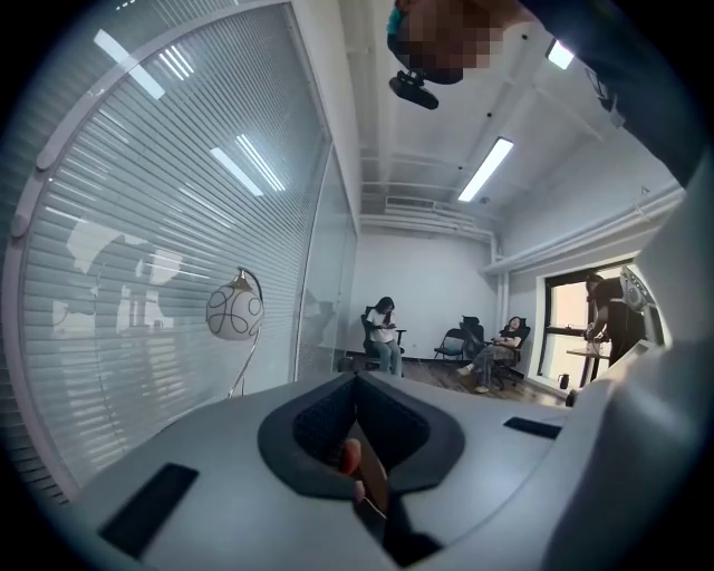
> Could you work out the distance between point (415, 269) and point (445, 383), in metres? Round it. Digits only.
2.2
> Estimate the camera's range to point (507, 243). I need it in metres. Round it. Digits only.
2.8
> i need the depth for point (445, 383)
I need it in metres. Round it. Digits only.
2.3
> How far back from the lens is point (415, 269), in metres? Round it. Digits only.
3.4
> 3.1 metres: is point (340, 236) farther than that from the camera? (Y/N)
N.
